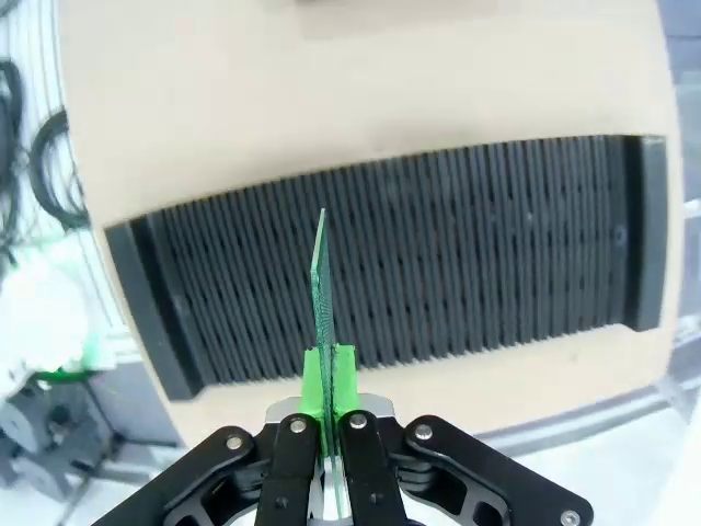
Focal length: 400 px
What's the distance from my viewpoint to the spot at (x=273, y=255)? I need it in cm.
32.3 centimetres
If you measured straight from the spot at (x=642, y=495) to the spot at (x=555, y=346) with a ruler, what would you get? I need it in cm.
133.1 centimetres
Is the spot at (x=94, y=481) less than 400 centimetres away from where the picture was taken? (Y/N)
Y
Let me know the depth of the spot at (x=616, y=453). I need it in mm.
1235 millimetres
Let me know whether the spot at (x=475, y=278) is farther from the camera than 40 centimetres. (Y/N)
N
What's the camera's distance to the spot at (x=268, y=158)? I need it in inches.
12.5 inches
